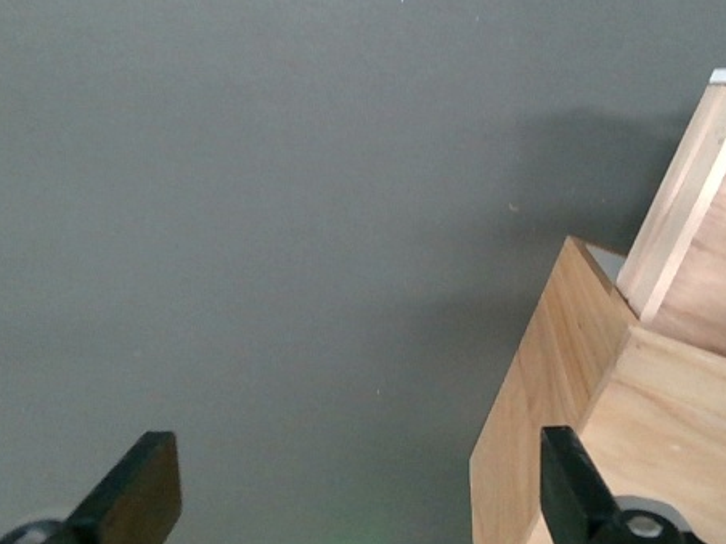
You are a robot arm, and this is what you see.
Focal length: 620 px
Question: How far is point (x=183, y=148) from me, looking through this camera, in inches?
Answer: It's about 22.7in away.

Question: Camera distance of point (x=68, y=167), in inches?
Answer: It's about 23.6in away.

Question: depth of point (x=521, y=530)
Answer in inches.
Answer: About 16.9in from the camera.

Question: Please tell me whether point (x=712, y=220) or point (x=44, y=42) is farther from the camera.
Answer: Probably point (x=44, y=42).

Question: At what distance from the camera does point (x=416, y=297) appear, in inches?
Answer: 23.5in, roughly.

Question: Estimate depth: point (x=248, y=50). Answer in inches.
Answer: Maybe 21.2in.

Question: how far between point (x=712, y=220) and point (x=248, y=50)
Answer in inches.
Answer: Close to 15.7in.

